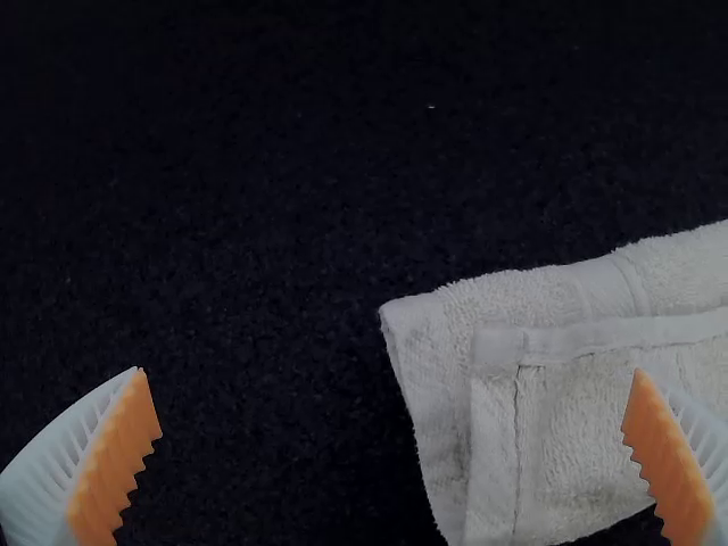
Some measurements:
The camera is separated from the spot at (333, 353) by 22 centimeters.
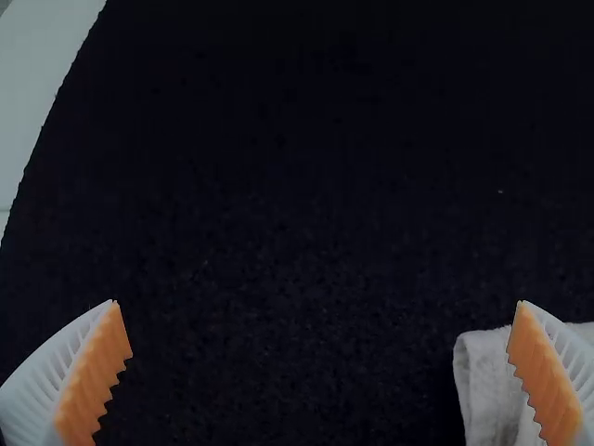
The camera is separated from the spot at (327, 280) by 26 centimeters.
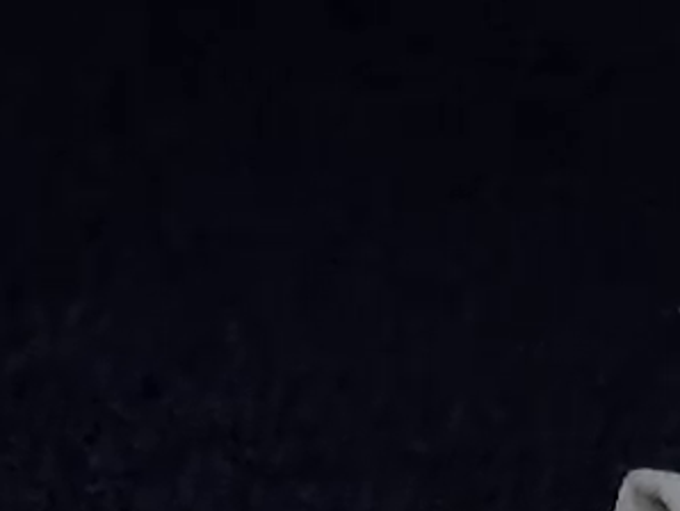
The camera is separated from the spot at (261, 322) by 29 centimeters.
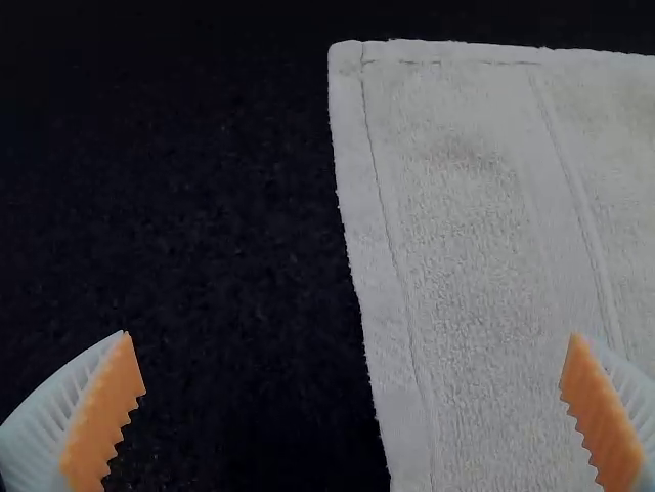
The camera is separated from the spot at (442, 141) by 20 centimeters.
